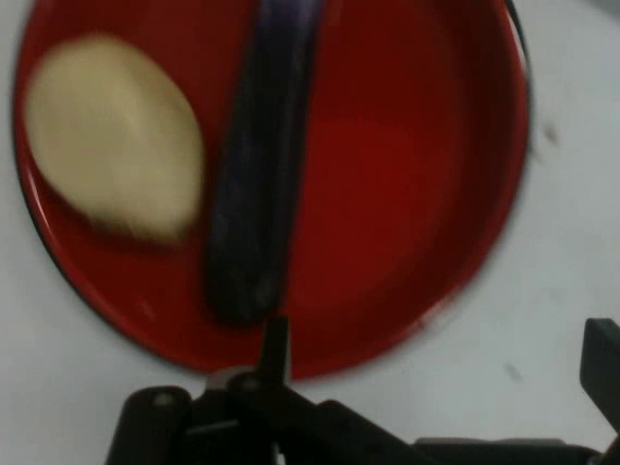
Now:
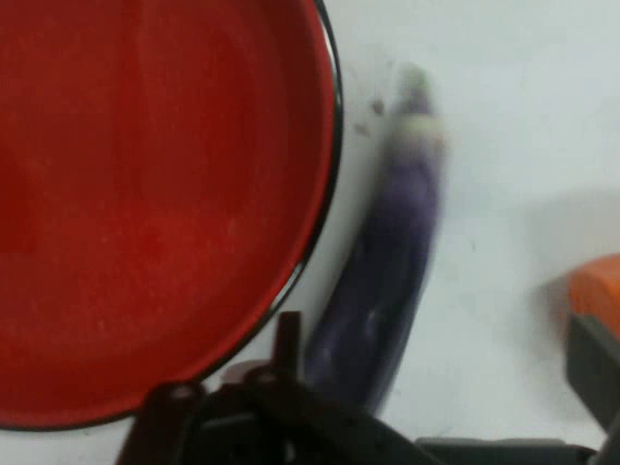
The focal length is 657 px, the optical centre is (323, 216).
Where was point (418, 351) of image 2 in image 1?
[555, 353]
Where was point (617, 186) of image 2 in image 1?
out of view
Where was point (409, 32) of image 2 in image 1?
[590, 73]
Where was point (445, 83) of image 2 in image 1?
[616, 123]
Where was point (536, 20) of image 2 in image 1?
out of view
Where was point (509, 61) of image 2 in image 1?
out of view
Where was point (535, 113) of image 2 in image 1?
out of view
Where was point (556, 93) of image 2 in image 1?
out of view
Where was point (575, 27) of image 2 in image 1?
out of view
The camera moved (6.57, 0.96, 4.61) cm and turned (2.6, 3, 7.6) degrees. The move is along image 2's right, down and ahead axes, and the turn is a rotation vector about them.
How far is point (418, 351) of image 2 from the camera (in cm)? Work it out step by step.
In image 1: (555, 353)
Lens distortion: small
Without the rotation = (555, 353) rotated by (-2.6, -3, -7.6) degrees = (537, 352)
Disparity in x = 537 - 418 = 119 px
Pixels from centre = 537 - 323 = 214 px
Depth = (focal length · move right - pixels from centre · move ahead) / disparity = (657 · 6.57 - 214 · 4.61) / 119 = (4316.49 - 986.54) / 119 = 3329.95 / 119 = 28.0 cm
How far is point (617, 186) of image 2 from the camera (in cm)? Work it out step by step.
In image 1: out of view, so can't triangulate
Depth by eye ≈ 28.0 cm
